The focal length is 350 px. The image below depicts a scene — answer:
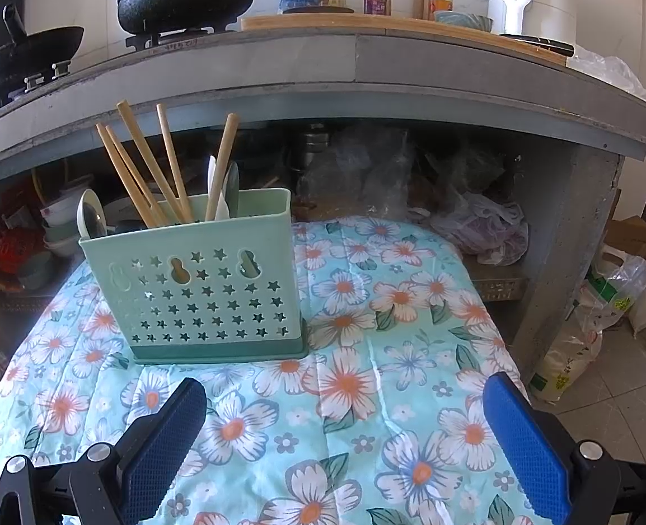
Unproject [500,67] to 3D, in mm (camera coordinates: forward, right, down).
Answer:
(327, 209, -240)

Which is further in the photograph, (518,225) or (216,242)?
(518,225)

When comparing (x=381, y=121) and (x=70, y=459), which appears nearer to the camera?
(x=70, y=459)

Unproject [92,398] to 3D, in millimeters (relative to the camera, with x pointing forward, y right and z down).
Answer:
(260, -227, 126)

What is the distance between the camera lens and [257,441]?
231 mm

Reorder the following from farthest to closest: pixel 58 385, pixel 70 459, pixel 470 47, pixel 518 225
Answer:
pixel 518 225
pixel 470 47
pixel 58 385
pixel 70 459

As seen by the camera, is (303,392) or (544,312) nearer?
(303,392)

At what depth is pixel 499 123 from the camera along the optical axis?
0.410 metres

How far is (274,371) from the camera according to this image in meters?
0.280

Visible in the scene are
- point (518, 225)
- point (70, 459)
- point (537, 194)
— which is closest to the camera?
point (70, 459)

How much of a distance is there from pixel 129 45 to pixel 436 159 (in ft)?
2.376

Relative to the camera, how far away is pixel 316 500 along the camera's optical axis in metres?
0.192

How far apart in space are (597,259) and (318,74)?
774 millimetres

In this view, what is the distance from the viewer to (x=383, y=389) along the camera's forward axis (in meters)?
0.273

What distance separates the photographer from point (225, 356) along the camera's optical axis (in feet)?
0.988

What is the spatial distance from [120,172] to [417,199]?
604 millimetres

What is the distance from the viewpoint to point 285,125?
0.827 meters

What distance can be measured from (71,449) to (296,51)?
0.451 m

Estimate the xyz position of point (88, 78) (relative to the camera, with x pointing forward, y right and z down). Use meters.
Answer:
(0.314, -0.299, -0.238)

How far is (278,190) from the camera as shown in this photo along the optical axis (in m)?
0.275

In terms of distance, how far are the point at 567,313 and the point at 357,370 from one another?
2.041ft

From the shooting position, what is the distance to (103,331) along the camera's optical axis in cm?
33.5

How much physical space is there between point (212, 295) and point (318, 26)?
11.77 inches
